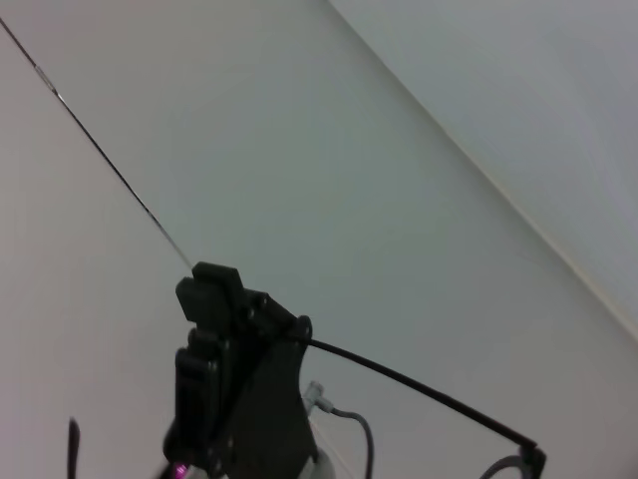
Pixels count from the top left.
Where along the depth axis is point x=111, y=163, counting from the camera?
720 mm
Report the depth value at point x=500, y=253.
758 mm
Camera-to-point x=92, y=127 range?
725 mm
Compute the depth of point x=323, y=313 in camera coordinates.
724 mm
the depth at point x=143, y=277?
712 mm
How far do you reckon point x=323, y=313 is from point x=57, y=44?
448 mm
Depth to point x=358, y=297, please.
731 mm
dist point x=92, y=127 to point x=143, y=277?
190 mm
